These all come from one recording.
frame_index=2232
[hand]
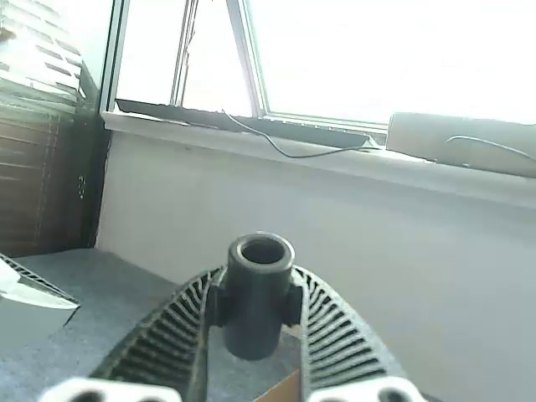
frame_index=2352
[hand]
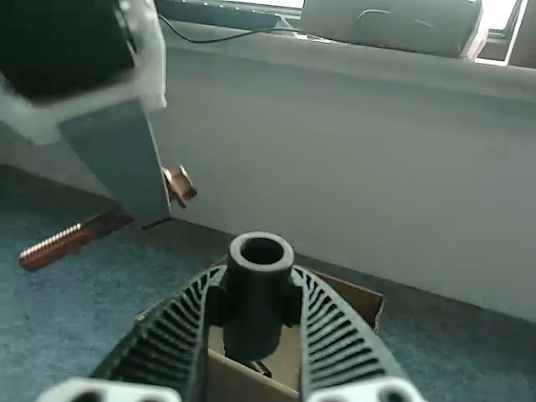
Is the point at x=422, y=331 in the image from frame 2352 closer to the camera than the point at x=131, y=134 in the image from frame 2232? Yes
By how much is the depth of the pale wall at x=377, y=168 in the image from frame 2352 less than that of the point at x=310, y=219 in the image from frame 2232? 79mm
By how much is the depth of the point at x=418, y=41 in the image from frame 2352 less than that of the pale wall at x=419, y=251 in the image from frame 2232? 80mm
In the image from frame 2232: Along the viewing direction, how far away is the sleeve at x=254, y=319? 105mm
